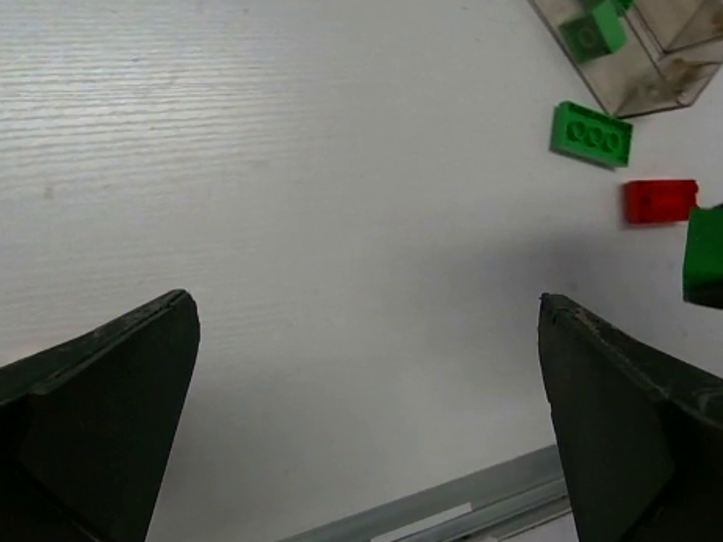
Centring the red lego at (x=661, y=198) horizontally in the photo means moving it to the left.
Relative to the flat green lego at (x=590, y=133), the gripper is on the left.
